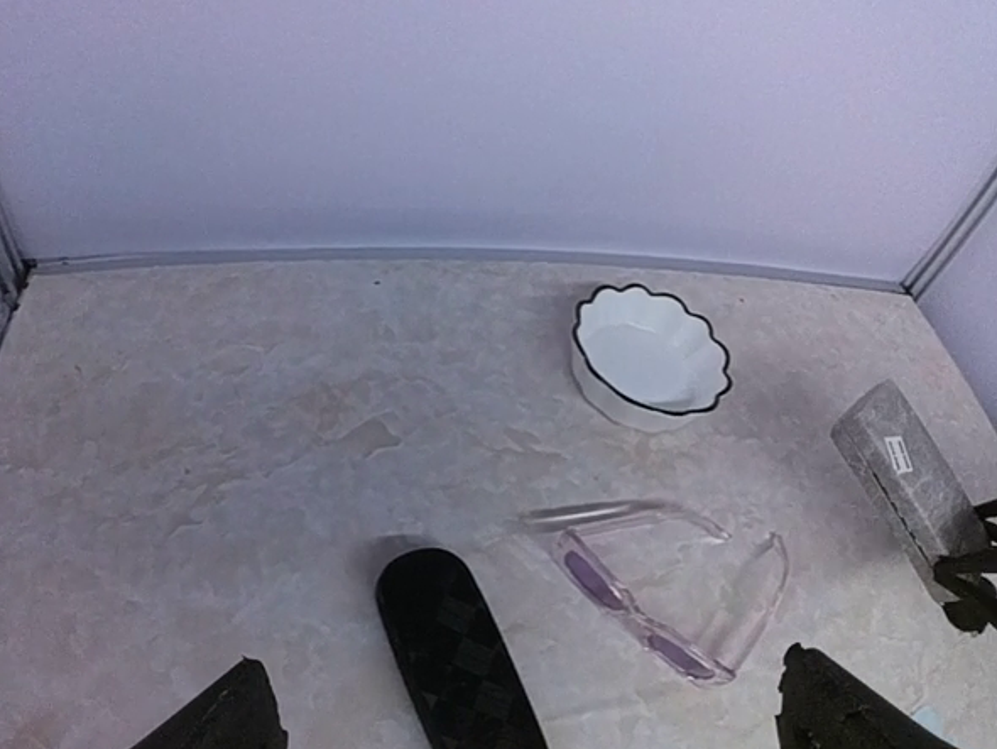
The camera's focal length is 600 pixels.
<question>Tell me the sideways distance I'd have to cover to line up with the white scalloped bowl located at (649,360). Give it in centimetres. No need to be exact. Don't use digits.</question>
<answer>right: eleven centimetres</answer>
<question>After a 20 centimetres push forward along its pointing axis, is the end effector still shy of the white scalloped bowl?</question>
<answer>yes</answer>
